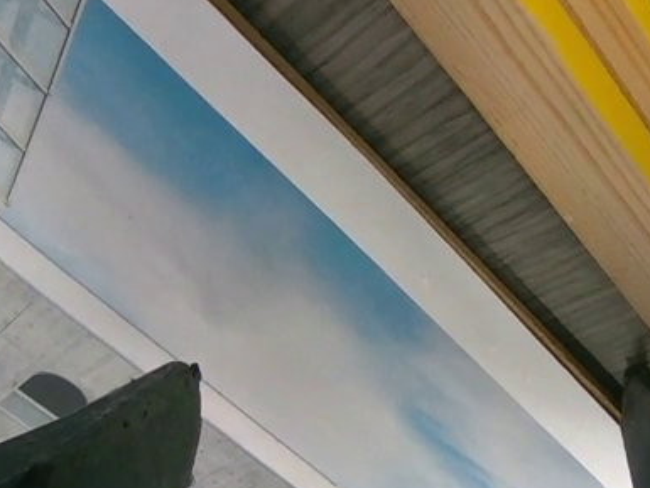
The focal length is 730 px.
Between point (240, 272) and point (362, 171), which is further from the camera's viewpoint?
point (240, 272)

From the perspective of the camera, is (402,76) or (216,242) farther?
(216,242)

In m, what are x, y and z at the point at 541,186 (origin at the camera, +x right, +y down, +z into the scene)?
(0.036, -0.009, 0.117)

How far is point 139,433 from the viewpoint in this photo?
0.394 feet

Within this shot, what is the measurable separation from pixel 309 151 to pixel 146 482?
2.43 inches

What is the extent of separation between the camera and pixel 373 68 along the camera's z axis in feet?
0.394

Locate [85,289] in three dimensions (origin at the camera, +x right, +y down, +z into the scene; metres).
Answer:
(-0.053, 0.011, 0.173)

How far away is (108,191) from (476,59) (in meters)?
0.080

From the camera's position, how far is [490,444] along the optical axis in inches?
6.39

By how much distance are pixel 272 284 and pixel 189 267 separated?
18mm

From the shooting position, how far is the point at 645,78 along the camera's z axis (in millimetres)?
103

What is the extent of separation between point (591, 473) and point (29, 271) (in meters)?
0.136

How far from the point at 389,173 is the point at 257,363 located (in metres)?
0.064

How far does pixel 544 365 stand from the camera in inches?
5.55

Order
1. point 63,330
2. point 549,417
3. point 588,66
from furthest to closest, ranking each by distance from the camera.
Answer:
point 63,330, point 549,417, point 588,66

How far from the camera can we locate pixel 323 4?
4.61 inches

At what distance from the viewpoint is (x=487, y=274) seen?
0.441 ft

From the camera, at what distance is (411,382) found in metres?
0.159

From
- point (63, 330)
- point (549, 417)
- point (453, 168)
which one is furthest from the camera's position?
point (63, 330)

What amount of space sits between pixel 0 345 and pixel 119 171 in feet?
0.247

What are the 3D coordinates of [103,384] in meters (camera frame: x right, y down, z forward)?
(-0.055, 0.036, 0.192)

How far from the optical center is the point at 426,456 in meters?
0.173

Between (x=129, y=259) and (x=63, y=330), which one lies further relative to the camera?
(x=63, y=330)
